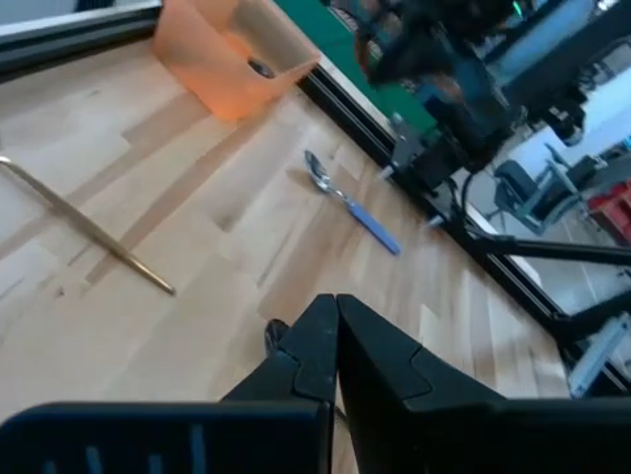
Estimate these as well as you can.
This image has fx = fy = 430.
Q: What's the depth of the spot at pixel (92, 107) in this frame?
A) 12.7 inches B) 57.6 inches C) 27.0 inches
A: A
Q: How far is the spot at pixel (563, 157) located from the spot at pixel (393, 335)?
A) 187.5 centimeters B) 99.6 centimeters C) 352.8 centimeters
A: C
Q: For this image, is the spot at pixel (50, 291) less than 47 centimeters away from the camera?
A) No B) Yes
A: B
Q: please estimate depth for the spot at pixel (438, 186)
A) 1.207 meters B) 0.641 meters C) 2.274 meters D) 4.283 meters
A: B
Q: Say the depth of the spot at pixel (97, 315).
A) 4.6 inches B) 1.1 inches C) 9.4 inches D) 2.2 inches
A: C
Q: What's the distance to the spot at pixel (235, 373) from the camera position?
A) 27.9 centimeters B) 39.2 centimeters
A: A
